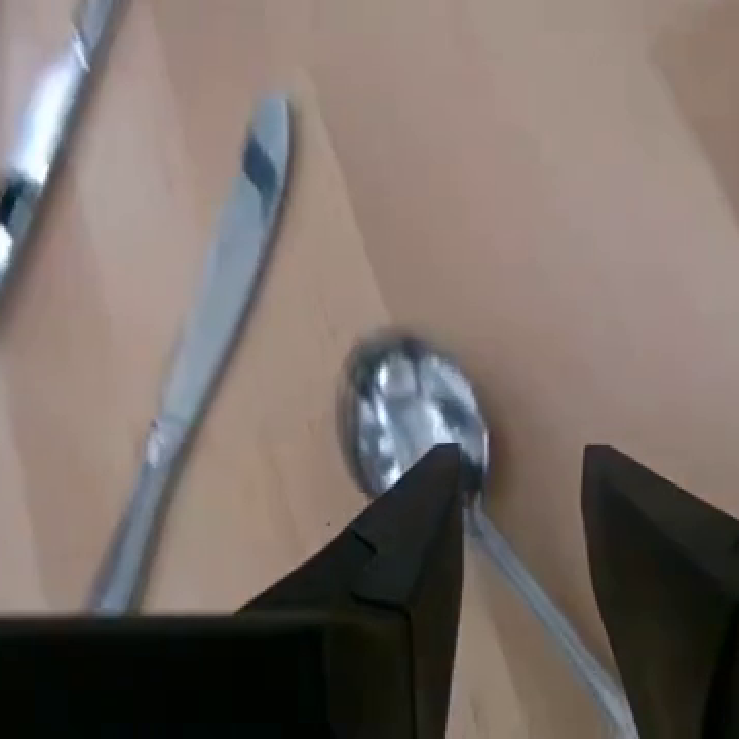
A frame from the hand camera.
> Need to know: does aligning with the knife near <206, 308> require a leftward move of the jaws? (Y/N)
Y
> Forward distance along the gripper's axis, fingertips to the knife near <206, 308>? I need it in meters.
0.102
